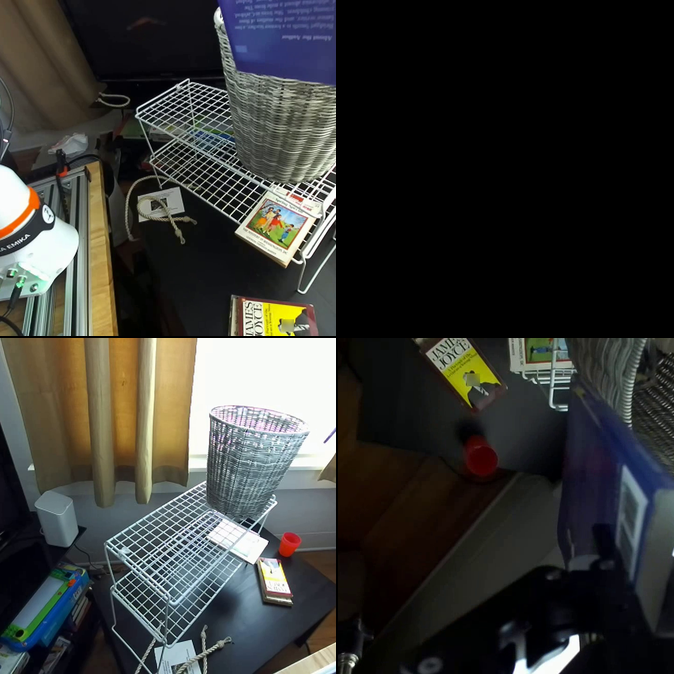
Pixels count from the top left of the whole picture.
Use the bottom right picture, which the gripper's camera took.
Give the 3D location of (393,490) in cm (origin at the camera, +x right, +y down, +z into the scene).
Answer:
(-42.6, -5.7, 150.4)

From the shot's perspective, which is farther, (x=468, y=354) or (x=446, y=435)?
(x=446, y=435)

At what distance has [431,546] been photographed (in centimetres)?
166.6

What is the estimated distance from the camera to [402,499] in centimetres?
152.7

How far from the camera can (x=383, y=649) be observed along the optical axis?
1730 mm

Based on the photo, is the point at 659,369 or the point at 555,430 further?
the point at 555,430

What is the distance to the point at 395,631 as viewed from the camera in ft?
5.666

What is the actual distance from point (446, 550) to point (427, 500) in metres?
0.267

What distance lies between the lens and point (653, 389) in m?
0.550

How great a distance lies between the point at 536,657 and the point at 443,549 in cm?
160.6

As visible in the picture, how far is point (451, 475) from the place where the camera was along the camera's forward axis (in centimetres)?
151.9

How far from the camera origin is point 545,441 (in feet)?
3.382

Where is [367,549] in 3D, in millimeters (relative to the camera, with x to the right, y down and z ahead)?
(-560, 181, 1610)

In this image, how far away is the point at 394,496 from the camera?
4.976 ft

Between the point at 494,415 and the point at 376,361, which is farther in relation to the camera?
the point at 494,415

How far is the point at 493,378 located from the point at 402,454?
0.658 m

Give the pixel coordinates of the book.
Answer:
[593, 474]

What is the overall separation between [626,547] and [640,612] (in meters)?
0.033
